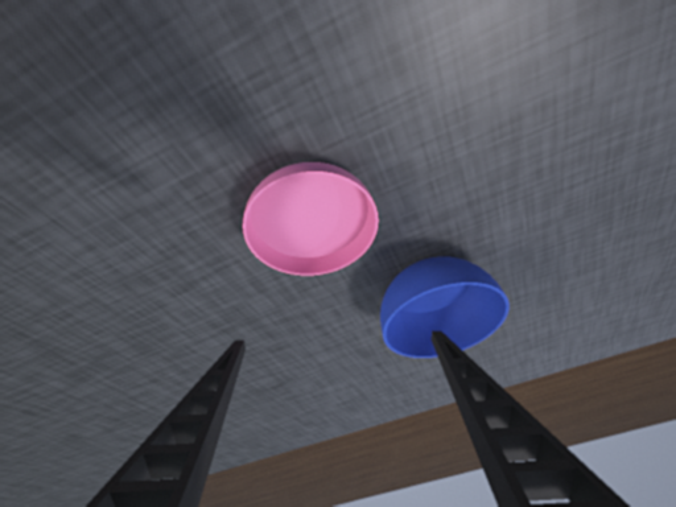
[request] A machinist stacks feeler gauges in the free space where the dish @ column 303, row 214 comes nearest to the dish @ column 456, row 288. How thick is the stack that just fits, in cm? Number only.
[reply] 3.8
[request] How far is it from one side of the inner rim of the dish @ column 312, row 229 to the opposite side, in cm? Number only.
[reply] 7.8
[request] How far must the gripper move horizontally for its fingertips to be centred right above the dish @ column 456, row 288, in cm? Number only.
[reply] 13.1
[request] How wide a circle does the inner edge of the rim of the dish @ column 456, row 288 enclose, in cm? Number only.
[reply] 8.8
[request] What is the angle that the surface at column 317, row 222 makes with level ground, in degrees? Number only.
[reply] 0
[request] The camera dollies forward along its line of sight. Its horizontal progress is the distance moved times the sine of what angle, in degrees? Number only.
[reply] 45
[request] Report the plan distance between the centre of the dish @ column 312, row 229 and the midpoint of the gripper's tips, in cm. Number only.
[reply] 1.7
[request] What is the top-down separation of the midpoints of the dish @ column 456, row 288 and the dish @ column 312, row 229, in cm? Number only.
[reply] 12.3
